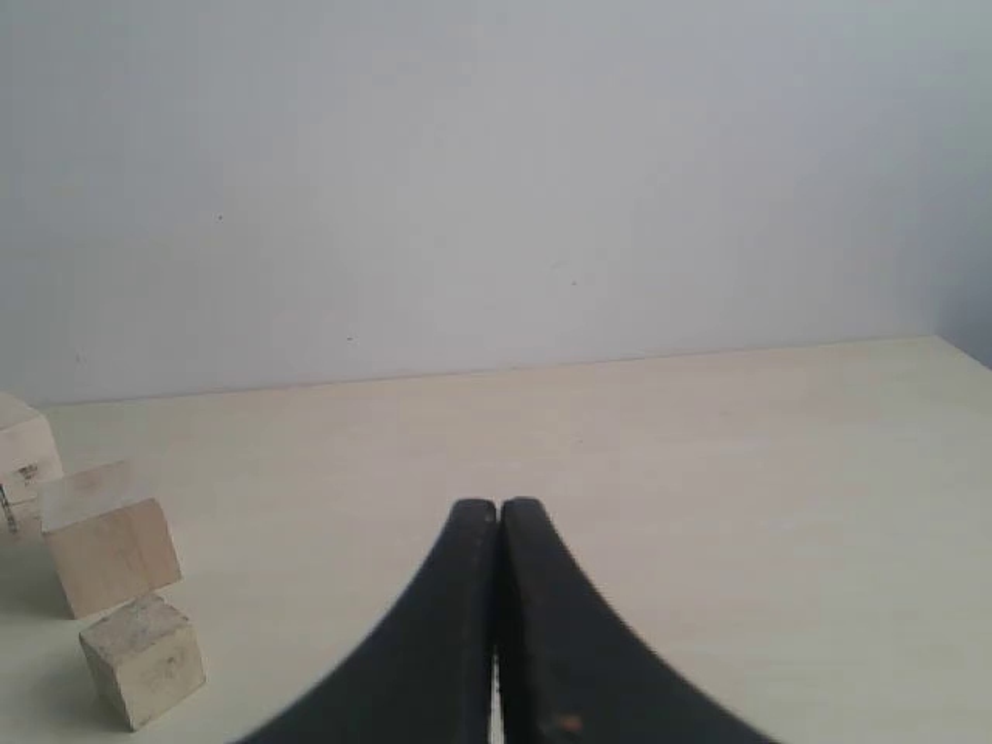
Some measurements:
The gripper tips — how far from the smallest cube? (Unit: cm) Answer: ~31.3 centimeters
